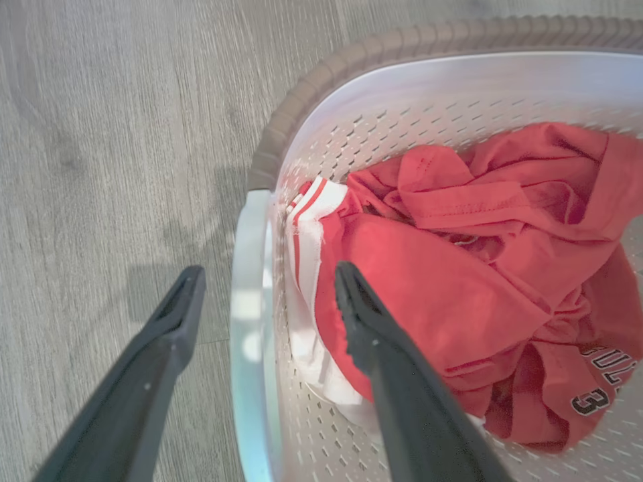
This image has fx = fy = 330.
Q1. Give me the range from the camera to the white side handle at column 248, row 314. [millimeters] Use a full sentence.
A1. Seen from the camera, the white side handle at column 248, row 314 lies at a depth of 106 millimeters.

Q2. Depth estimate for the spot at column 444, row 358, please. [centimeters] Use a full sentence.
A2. Along the camera's viewing axis, the spot at column 444, row 358 is 22.2 centimeters out.

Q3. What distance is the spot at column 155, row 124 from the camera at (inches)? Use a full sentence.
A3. From the lens, the spot at column 155, row 124 is about 9.9 inches away.

